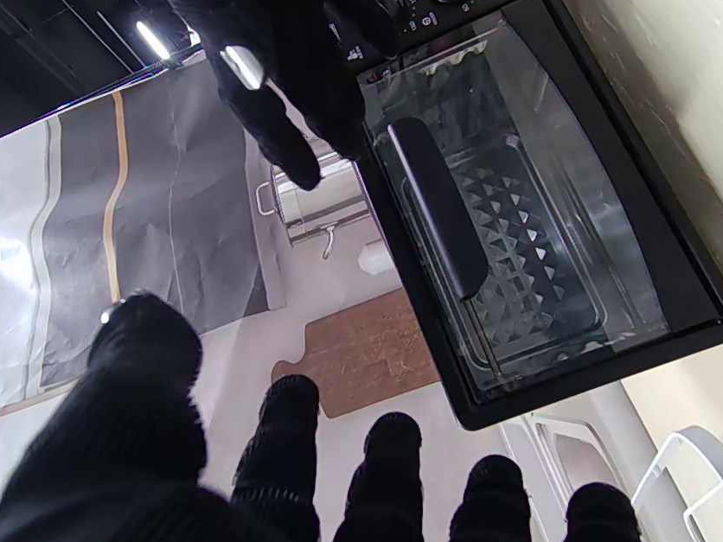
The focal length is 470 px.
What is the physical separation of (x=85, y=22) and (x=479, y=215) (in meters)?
4.475

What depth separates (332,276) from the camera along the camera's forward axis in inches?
28.81

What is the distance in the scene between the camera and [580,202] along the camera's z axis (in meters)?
0.300

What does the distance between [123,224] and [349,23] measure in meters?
0.837

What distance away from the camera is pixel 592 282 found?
0.288 m

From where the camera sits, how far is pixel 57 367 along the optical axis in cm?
88.4

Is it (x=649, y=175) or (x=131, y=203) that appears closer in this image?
(x=649, y=175)

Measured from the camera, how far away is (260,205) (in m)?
0.832

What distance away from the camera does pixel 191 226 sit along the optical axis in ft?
2.850

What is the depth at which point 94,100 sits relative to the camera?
1.127 m

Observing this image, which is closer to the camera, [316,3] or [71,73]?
[316,3]

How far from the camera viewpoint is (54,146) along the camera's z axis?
3.645 feet

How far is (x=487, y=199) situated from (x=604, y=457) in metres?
0.414

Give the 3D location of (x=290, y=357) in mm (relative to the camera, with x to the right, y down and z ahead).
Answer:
(-105, 129, 708)

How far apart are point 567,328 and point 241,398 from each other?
0.551 m

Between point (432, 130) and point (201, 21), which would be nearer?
point (201, 21)

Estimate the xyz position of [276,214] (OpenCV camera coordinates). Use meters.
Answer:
(-0.143, -0.095, 0.812)
